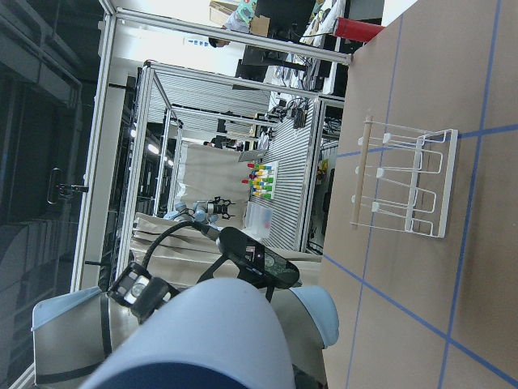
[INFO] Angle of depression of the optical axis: 7 degrees
